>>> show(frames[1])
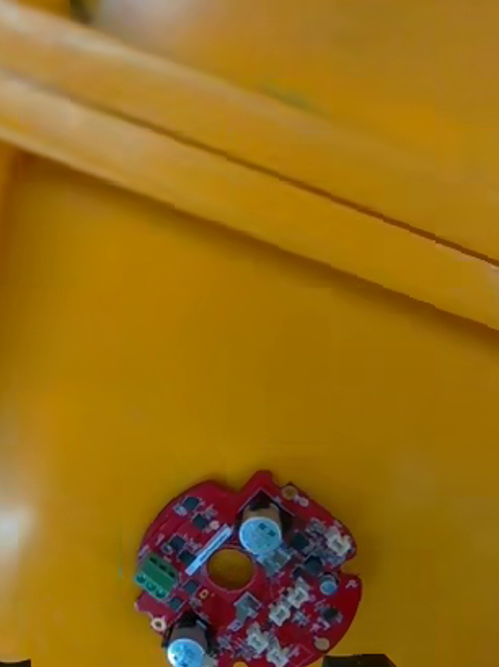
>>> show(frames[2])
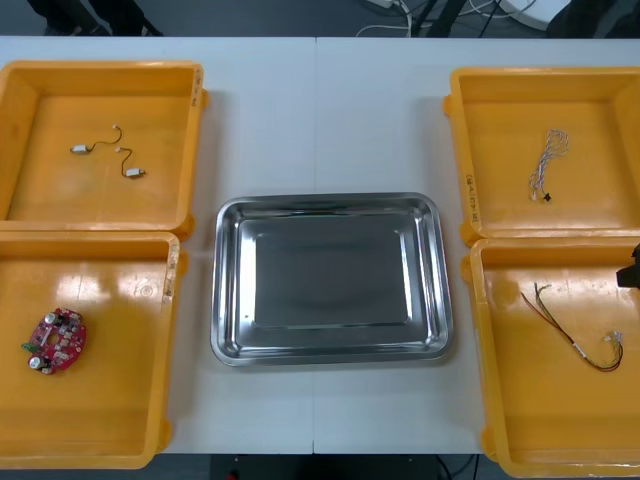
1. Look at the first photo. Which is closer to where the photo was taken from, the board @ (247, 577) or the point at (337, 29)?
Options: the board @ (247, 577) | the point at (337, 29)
the point at (337, 29)
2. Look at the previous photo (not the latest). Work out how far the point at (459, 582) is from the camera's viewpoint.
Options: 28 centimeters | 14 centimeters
28 centimeters
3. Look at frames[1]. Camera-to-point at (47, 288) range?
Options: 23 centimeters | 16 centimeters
23 centimeters
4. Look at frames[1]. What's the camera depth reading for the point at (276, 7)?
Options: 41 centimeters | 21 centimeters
21 centimeters
